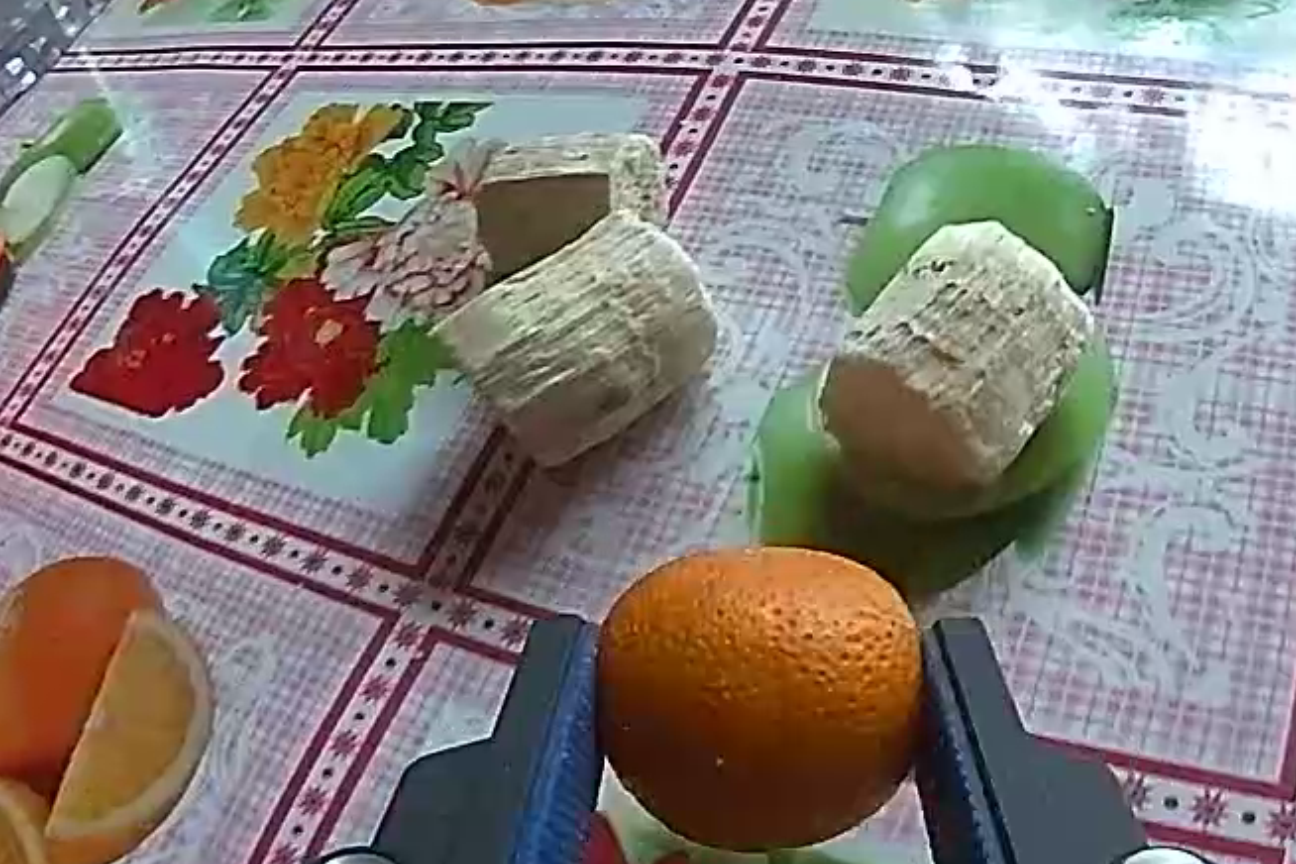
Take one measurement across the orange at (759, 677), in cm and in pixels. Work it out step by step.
Real span ≈ 3.0 cm
Endpoints: (759, 545), (759, 849)
Apparent span = 849 − 545 = 304 px
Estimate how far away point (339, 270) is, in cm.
22.9
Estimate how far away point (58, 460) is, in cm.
21.1
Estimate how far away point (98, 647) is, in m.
0.179
